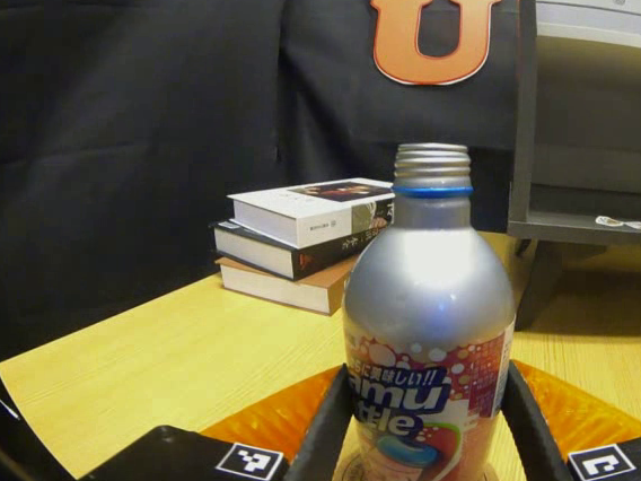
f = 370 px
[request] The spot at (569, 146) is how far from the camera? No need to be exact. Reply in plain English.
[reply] About 16 inches from the camera.
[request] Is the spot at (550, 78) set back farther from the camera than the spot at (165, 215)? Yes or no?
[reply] No
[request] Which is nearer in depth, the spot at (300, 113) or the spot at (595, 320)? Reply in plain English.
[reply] The spot at (595, 320) sits closer.
